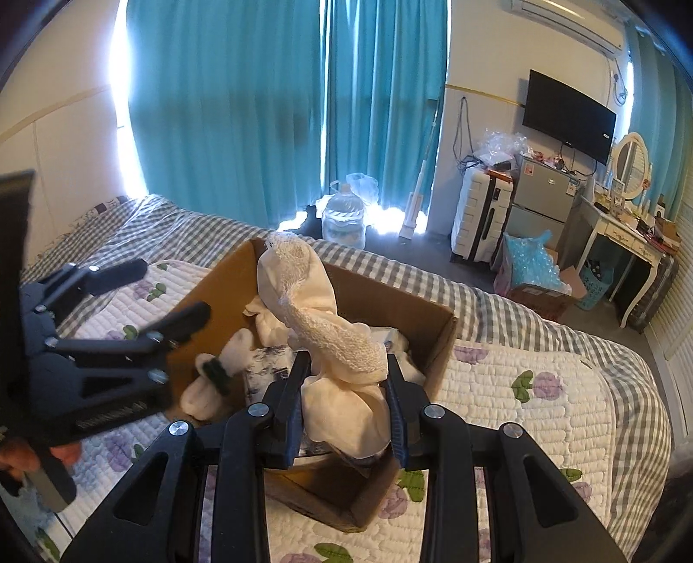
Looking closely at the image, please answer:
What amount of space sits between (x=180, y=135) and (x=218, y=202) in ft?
1.375

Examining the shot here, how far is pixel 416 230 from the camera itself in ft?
6.340

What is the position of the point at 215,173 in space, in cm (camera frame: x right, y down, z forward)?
(-62.7, -56.0, 108.3)

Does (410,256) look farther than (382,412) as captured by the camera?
Yes

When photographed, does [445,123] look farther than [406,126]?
No

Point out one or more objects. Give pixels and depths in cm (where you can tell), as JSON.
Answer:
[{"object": "open cardboard box", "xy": [438, 347]}, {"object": "cream lace-edged cloth", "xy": [321, 329]}, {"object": "green band", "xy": [216, 374]}, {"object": "floral quilt", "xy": [542, 412], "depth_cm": 21.2}, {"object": "dressing table", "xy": [628, 234]}, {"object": "white suitcase", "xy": [479, 212], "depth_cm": 133.9}]

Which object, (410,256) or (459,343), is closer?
(459,343)

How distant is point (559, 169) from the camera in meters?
1.034

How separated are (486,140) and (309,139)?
120.1cm

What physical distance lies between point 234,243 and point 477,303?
1.362 feet

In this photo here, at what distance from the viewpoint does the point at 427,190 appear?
1817 mm

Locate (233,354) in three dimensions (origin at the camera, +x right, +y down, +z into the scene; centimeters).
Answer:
(-9.9, 5.5, 21.5)

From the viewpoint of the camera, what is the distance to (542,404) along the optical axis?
21.9 cm

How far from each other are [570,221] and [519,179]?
20.53 inches

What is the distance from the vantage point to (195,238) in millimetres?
454

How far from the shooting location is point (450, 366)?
0.943ft

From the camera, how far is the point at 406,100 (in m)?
1.470

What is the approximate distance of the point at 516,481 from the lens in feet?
0.141
